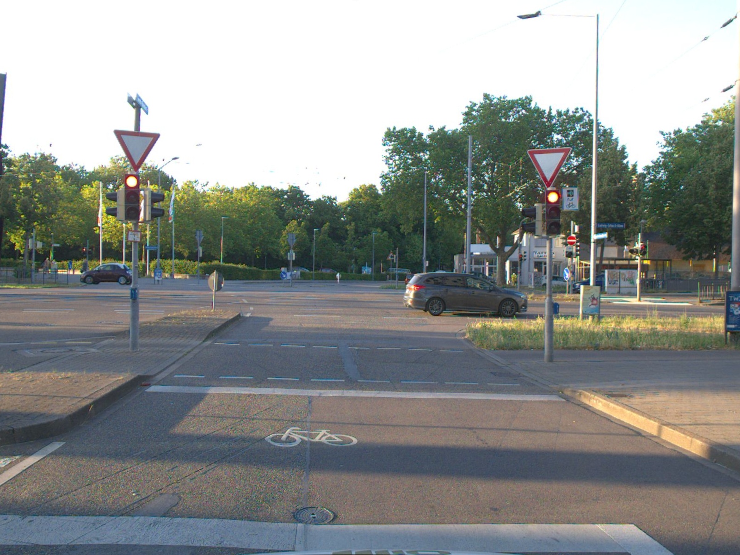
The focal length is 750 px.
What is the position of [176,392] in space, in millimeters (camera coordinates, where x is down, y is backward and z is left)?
(1428, -9657, 2514)

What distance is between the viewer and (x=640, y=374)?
1213cm

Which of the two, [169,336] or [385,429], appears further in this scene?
[169,336]

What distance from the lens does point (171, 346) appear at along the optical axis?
48.3 feet

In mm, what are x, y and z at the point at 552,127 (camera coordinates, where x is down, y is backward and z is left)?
(-12989, -68153, -16554)

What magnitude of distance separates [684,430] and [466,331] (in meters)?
13.0

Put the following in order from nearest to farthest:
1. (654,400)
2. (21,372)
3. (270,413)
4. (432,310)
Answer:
(270,413) → (654,400) → (21,372) → (432,310)

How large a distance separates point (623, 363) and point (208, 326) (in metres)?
9.77

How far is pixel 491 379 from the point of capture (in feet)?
39.3

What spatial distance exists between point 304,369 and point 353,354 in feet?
7.81

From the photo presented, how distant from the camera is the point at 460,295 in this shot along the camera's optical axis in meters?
26.8

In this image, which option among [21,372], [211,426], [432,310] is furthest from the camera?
[432,310]

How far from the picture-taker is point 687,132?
75068 mm

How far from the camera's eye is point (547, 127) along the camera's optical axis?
68441 millimetres

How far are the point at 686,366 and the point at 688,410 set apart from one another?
4990 mm

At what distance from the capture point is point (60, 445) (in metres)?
6.56

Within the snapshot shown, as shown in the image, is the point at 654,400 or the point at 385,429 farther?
the point at 654,400

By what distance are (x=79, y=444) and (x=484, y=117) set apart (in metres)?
59.9

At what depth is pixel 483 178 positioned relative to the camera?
239 ft

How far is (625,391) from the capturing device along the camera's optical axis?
10061 mm

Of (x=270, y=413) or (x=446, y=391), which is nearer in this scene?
(x=270, y=413)

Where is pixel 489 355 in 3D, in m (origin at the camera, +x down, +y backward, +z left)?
(1.53, -15.37, -2.45)

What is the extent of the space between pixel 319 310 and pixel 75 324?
9.57 meters
